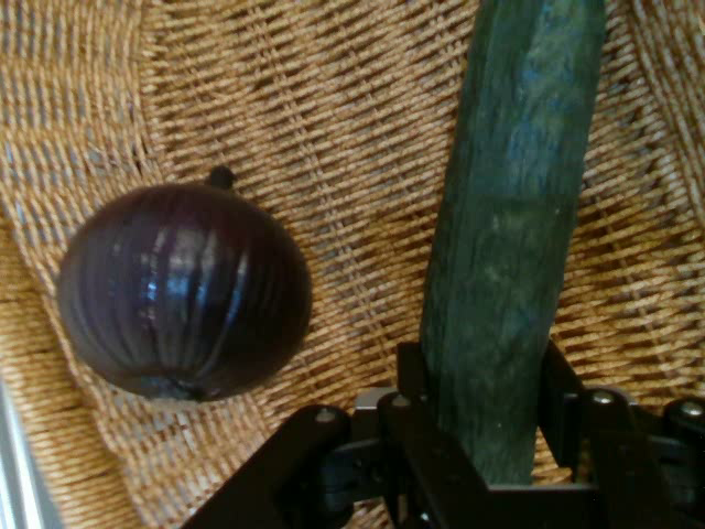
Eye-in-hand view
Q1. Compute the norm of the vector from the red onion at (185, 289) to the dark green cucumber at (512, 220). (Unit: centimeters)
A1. 9.3 cm

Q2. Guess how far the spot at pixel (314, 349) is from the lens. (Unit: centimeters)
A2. 25.5 cm

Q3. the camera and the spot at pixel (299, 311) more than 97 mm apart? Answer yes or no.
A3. Yes

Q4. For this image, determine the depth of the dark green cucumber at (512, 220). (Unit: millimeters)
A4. 176 mm

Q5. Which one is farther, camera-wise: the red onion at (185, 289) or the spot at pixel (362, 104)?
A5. The spot at pixel (362, 104)

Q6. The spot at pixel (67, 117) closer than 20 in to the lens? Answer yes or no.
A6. Yes

